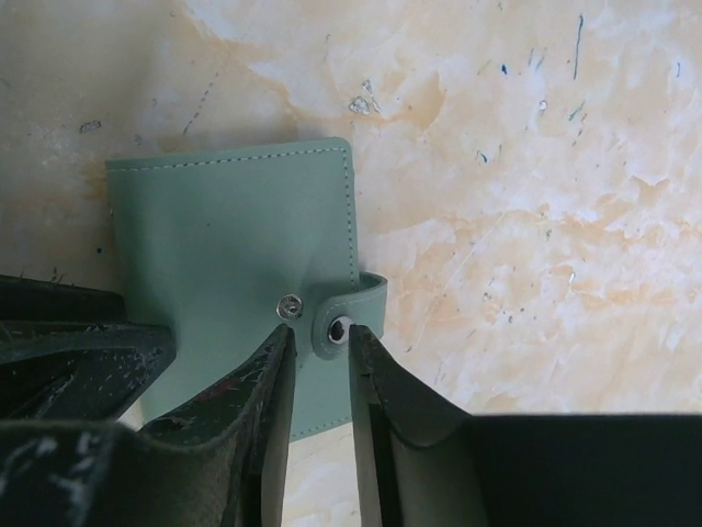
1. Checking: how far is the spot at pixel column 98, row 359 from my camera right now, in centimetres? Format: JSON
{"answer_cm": 11.1}
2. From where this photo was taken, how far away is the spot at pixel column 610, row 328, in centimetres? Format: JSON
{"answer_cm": 25.8}
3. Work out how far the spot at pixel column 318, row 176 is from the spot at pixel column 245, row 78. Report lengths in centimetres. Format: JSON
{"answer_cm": 3.9}
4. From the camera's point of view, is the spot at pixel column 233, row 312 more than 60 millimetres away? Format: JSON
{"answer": true}
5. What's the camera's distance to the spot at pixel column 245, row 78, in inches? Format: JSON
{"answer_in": 5.8}
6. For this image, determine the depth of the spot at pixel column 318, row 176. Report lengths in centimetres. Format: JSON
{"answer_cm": 14.9}
